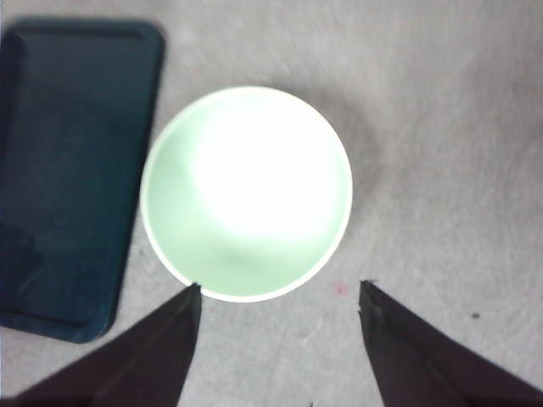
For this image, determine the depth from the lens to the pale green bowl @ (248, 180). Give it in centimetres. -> That's 29.8 centimetres.
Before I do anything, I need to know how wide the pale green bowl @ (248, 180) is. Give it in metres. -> Approximately 0.137 metres.
